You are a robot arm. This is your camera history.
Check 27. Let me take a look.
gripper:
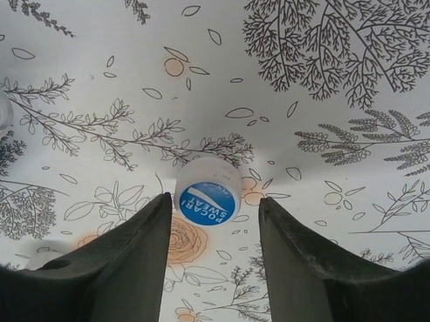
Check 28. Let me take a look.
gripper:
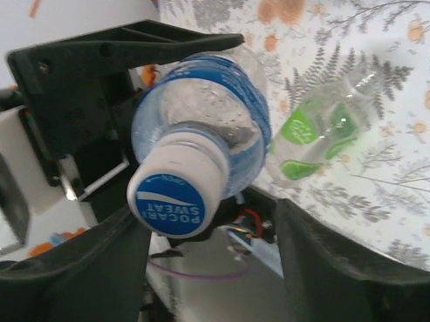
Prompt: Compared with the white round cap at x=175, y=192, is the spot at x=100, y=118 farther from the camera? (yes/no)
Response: Yes.

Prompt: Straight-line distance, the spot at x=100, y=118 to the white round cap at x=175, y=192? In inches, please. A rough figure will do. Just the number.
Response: 5

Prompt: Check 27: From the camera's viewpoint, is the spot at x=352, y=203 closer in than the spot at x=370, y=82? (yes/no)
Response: No.

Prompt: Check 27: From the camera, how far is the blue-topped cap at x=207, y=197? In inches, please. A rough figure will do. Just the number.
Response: 6

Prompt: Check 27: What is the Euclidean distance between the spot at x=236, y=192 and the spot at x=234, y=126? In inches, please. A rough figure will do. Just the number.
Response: 1

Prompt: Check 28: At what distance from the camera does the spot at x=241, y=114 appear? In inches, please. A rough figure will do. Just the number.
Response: 5

